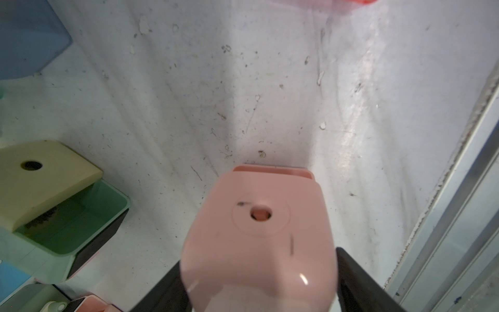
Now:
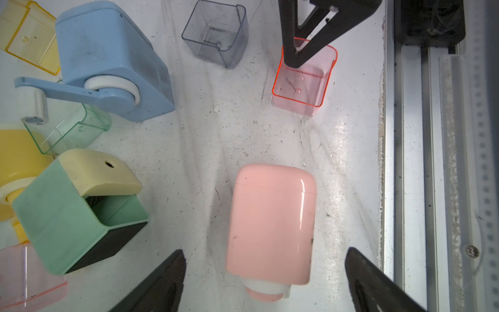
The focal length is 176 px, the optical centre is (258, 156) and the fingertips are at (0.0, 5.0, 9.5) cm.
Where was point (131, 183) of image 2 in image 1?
[82, 178]
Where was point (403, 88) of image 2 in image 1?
out of view
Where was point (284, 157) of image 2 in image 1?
[287, 117]
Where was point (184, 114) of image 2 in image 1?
[94, 48]
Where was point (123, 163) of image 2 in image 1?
[59, 144]
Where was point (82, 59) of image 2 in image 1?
out of view
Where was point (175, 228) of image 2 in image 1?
[162, 208]
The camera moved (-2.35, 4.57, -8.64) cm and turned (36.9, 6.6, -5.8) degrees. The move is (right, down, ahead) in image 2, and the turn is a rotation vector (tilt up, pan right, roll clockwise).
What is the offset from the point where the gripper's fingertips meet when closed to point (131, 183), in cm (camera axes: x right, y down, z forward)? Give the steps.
In image 1: (82, 178)
Lens distortion: small
Corrected for the turn = (82, 178) rotated by (-36.9, -6.6, 5.8) degrees = (-53, 310)
Disparity in x = -53 - 131 = -184 px
Pixels from centre = -53 - 258 = -311 px
Depth = (focal length * move right - pixels from centre * move ahead) / disparity = (176 * (-2.35) - (-311) * (-8.64)) / (-184) = (-413.6 - 2687.04) / (-184) = -3100.64 / (-184) = 16.9 cm
Right of the camera: about -12.2 cm
Down from the camera: about 2.4 cm
From the fingertips = (right, down, depth) - fingertips = (-12.2, 2.4, 16.9) - (0.0, 5.0, 9.5) = (-12.2, -2.6, 7.4) cm
Between the fingers? no
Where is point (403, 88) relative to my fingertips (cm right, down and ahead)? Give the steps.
In image 1: out of view, so can't triangulate
Depth: about 19.3 cm
Right of the camera: about 15.9 cm
Down from the camera: about -7.0 cm
From the fingertips = (right, down, depth) - fingertips = (15.9, -7.0, 19.3) - (0.0, 5.0, 9.5) = (15.9, -12.0, 9.8) cm
Between the fingers? no
